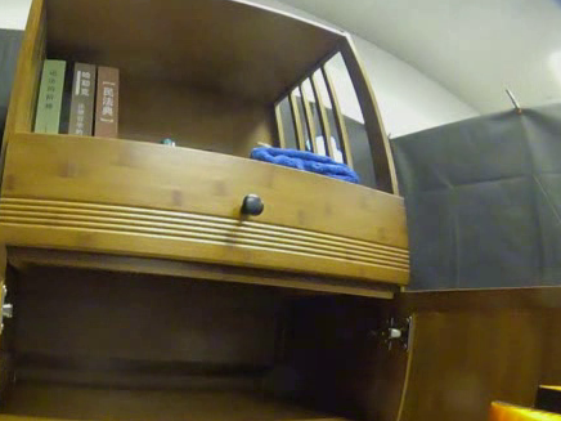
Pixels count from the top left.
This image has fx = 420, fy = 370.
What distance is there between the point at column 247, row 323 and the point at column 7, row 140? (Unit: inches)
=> Roughly 24.7 in
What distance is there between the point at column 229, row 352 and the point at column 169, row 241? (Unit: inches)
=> Roughly 18.1 in
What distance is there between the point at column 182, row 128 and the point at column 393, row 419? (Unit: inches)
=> Roughly 31.2 in
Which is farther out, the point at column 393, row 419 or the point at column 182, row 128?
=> The point at column 182, row 128
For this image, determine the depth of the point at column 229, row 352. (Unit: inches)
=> Roughly 31.5 in
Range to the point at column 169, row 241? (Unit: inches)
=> Roughly 17.4 in
